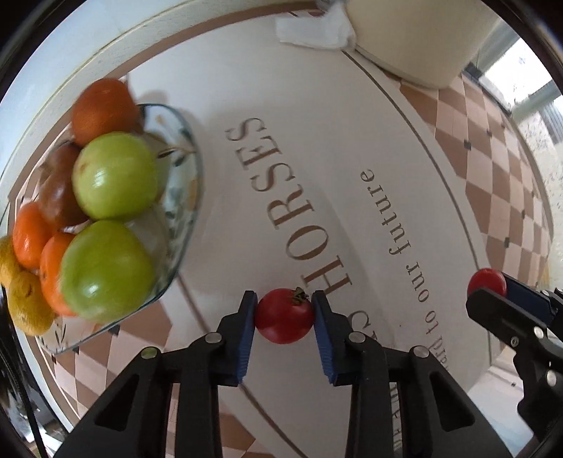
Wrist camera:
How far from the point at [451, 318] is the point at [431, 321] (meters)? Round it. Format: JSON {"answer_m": 0.03}
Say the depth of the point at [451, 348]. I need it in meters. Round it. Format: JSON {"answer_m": 0.14}
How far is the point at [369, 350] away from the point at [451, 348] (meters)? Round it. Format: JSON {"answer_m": 0.17}
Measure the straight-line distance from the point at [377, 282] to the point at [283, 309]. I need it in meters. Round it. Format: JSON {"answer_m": 0.08}
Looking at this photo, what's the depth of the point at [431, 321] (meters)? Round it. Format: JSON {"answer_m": 0.15}
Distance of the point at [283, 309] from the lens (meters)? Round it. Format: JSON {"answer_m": 0.11}
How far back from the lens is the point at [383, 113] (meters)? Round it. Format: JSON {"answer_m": 0.17}
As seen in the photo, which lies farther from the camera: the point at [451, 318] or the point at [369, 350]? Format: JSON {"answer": "point at [451, 318]"}
